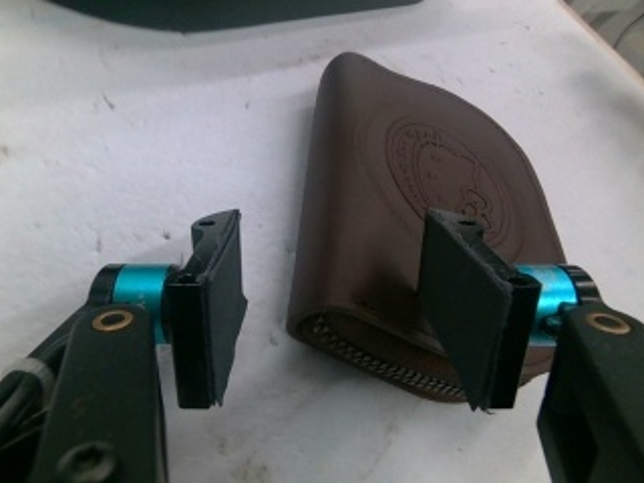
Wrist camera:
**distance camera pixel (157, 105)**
Roughly 13.4 centimetres.

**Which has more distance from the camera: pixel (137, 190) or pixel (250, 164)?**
Pixel (250, 164).

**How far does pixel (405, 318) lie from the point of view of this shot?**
Roughly 10.1 centimetres.

